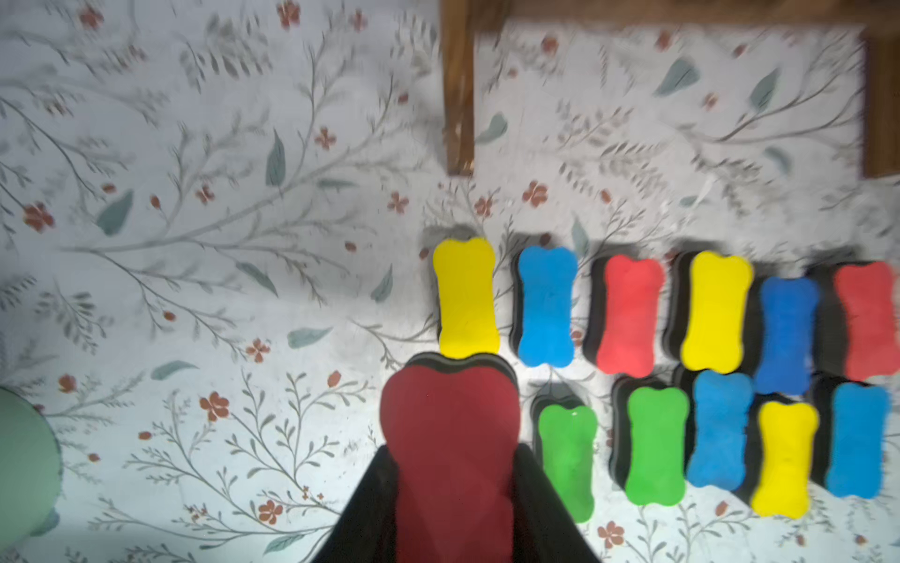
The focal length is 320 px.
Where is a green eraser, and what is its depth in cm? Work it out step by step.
Position in the image: (657, 407)
Edges: (655, 502), (658, 389)
Apparent size = sqrt((658 - 655)^2 + (502 - 389)^2) = 113 px
True size ≈ 6.9 cm
Distance = focal length * true size / apparent size = 320 * 6.9 / 113 = 19.5 cm
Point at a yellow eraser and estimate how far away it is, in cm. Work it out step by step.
Position in the image: (464, 261)
Edges: (440, 300), (493, 296)
Apparent size = sqrt((493 - 440)^2 + (300 - 296)^2) = 53 px
True size ≈ 3.3 cm
Distance = focal length * true size / apparent size = 320 * 3.3 / 53 = 19.9 cm
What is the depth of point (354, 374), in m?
0.21
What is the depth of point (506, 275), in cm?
21.4
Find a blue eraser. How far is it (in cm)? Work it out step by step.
Position in the image: (723, 393)
Edges: (713, 485), (725, 375)
Apparent size = sqrt((725 - 713)^2 + (485 - 375)^2) = 111 px
True size ≈ 6.7 cm
Distance = focal length * true size / apparent size = 320 * 6.7 / 111 = 19.3 cm
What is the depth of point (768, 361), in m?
0.20
